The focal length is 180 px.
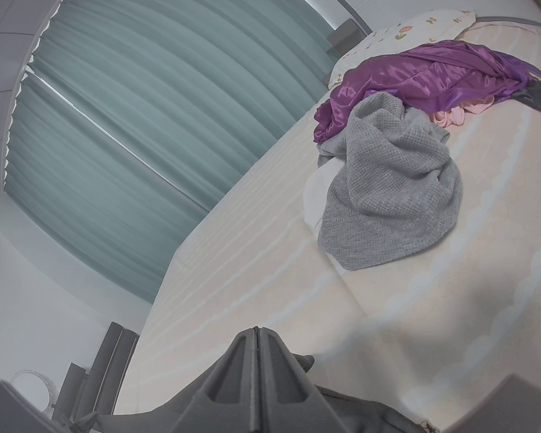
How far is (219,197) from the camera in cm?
141.9

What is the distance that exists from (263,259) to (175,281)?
24.22 inches

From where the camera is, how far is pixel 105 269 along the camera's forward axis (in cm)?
166.8

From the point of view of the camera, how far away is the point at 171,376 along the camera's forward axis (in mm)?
279

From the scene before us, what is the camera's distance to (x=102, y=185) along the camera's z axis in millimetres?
1250

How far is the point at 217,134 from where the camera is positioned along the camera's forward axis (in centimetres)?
121.4

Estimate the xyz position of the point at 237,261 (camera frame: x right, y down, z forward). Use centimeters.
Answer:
(-7.7, 10.5, 41.7)

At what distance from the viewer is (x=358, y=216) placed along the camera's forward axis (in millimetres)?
192

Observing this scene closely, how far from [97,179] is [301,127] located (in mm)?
1721

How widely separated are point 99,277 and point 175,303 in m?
2.153

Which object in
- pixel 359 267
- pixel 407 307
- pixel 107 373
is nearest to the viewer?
pixel 407 307

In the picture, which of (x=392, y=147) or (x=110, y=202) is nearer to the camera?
(x=392, y=147)

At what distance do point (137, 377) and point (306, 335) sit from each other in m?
0.661

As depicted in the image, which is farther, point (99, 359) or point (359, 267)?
point (99, 359)

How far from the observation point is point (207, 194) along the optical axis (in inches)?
55.34

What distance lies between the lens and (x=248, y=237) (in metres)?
0.461

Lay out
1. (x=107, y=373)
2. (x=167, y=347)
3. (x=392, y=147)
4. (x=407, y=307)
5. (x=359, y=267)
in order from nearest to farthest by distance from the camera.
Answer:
(x=407, y=307) → (x=392, y=147) → (x=359, y=267) → (x=167, y=347) → (x=107, y=373)

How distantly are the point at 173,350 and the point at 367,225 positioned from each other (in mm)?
496

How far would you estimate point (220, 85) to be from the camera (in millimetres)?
1079

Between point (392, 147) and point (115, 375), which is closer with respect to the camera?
point (392, 147)

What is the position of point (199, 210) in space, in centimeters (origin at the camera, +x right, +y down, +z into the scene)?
(-58.7, -5.7, 146.1)

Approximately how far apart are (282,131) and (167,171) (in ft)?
2.988

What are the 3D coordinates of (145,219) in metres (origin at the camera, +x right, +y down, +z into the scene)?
(-1.133, 0.008, 1.463)
